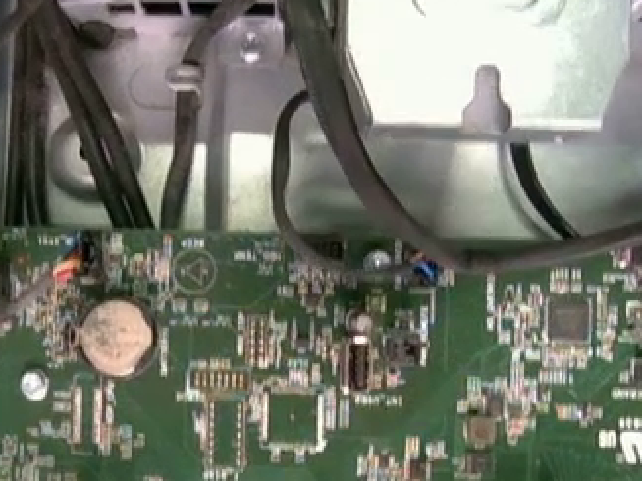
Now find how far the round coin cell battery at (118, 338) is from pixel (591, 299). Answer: roughly 12.9 cm
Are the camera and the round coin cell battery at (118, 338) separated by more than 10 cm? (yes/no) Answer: yes
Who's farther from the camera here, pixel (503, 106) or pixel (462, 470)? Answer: pixel (462, 470)
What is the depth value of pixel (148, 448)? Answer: roughly 20.8 cm
